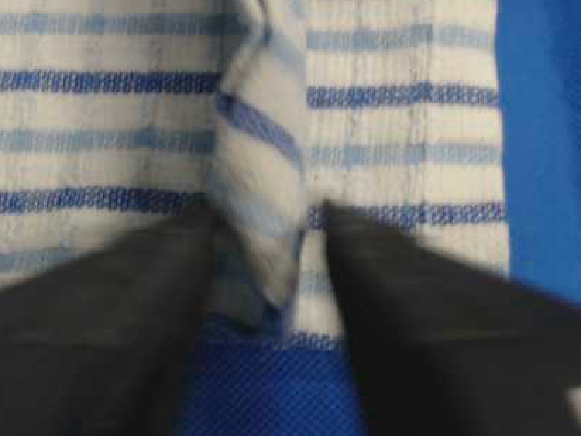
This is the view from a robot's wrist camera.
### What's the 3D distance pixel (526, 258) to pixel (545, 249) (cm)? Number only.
0.5

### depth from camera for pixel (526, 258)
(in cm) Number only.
19.6

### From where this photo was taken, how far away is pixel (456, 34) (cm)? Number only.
19.7

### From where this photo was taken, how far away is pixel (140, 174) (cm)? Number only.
18.8

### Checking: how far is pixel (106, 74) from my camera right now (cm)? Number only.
19.3

